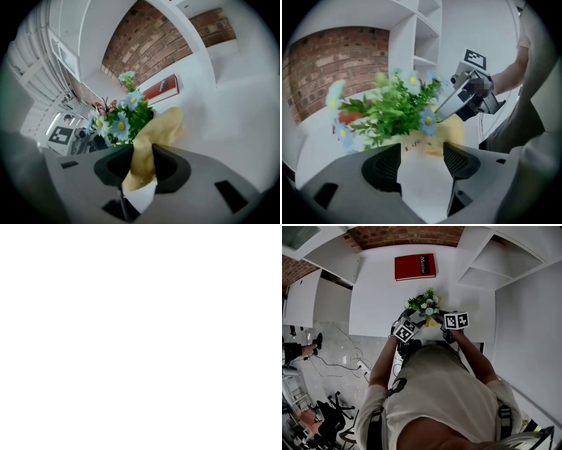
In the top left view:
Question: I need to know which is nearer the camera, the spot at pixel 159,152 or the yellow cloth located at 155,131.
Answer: The spot at pixel 159,152

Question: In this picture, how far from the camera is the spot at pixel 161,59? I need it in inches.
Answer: About 15.0 inches

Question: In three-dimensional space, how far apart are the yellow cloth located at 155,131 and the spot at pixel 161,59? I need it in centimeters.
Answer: About 49.3 centimeters

